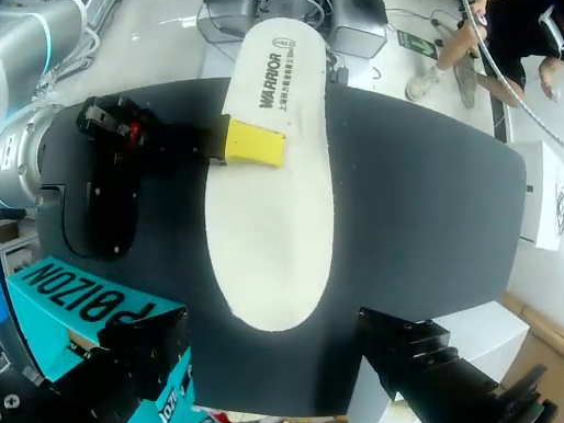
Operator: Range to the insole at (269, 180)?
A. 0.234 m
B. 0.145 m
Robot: B
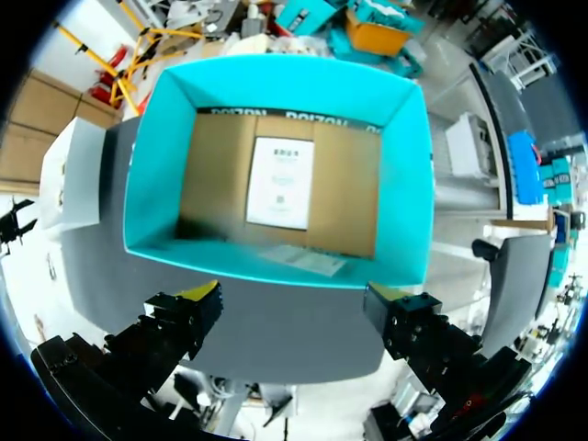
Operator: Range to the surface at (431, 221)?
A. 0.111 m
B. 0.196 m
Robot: B
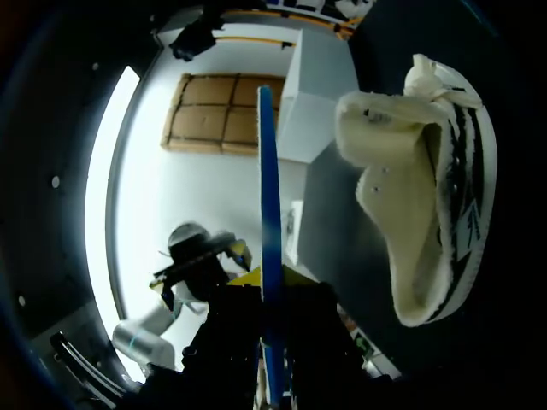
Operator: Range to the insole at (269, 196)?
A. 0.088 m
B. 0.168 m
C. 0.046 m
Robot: A
